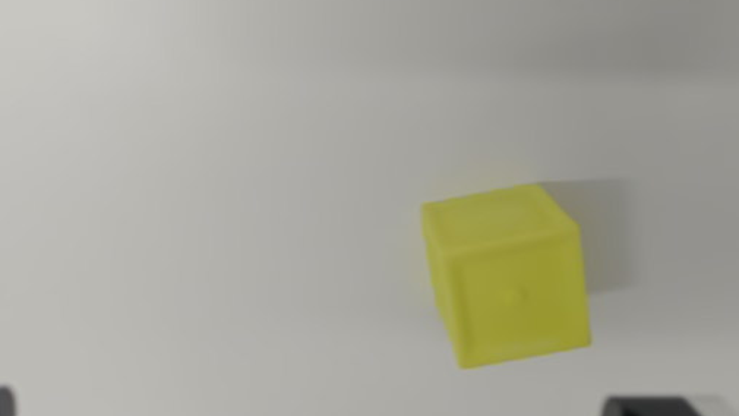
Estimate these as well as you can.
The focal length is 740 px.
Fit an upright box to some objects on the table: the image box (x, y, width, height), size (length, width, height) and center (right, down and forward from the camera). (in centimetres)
yellow cube: [423, 185, 168, 183]; [5.8, 5.8, 5.3]; [5.5, 2.6, 32.4] cm

